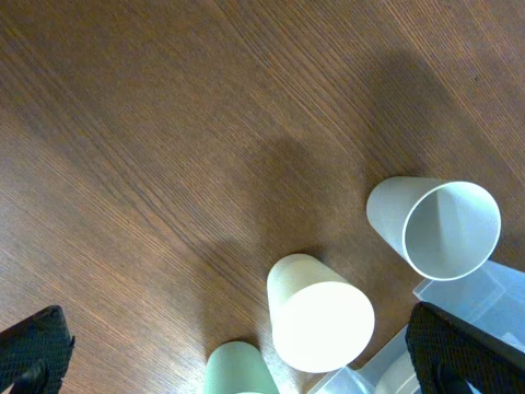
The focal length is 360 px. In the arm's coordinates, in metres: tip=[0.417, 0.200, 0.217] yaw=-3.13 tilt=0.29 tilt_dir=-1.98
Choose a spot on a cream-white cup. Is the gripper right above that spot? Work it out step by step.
Cream-white cup: pixel (434, 218)
Going straight down, the gripper lands at: (211, 186)
Error right in the picture: about 0.200 m
Error up in the picture: about -0.027 m
Picture right, in the arm's axes = (cos(yaw), sin(yaw)) = (cos(-3.13), sin(-3.13)) = (-1.000, -0.012)
Picture up, in the arm's axes = (-sin(yaw), cos(yaw)) = (0.012, -1.000)
Move = error right * picture right + error up * picture up = 0.200 * (-1.000, -0.012) + (-0.027) * (0.012, -1.000) = (-0.200, 0.025) m
Goal = tip + move = (0.417, 0.200) + (-0.200, 0.025) = (0.217, 0.225) m
Length of the move = sqrt((-0.200)^2 + 0.025^2) = 0.202 m
Lined up (within 0.02 m)? 0.202 >= 0.02, so no
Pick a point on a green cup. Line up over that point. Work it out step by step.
Green cup: pixel (237, 373)
Going straight down, the gripper lands at: (211, 186)
Error right in the picture: about 0.018 m
Error up in the picture: about -0.150 m
Picture right, in the arm's axes = (cos(yaw), sin(yaw)) = (cos(-3.13), sin(-3.13)) = (-1.000, -0.012)
Picture up, in the arm's axes = (-sin(yaw), cos(yaw)) = (0.012, -1.000)
Move = error right * picture right + error up * picture up = 0.018 * (-1.000, -0.012) + (-0.150) * (0.012, -1.000) = (-0.020, 0.150) m
Goal = tip + move = (0.417, 0.200) + (-0.020, 0.150) = (0.397, 0.350) m
Length of the move = sqrt((-0.020)^2 + 0.150^2) = 0.151 m
Already lined up (within 0.02 m)? 0.151 >= 0.02, so no
